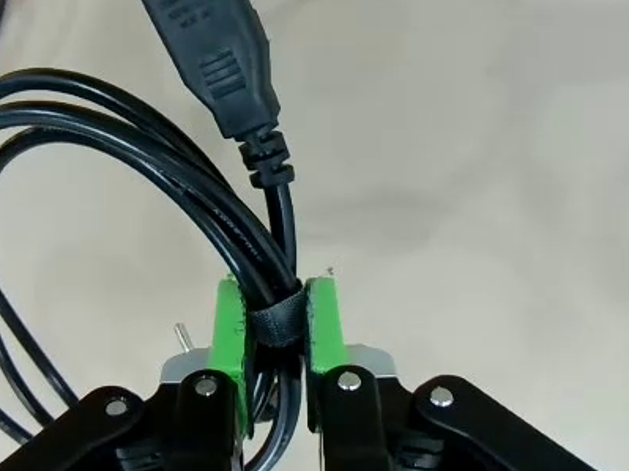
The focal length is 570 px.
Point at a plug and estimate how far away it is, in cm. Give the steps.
Pixel: (202, 13)
Endpoints: (179, 70), (261, 27)
Apparent span = sqrt((261 - 179)^2 + (70 - 27)^2) = 93 px
Physical span ≈ 2.2 cm
Distance = focal length * physical span / apparent span = 570 * 2.2 / 93 = 13.5 cm
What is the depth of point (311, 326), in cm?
12.7
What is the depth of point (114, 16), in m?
0.295
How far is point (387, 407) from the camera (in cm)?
10.2
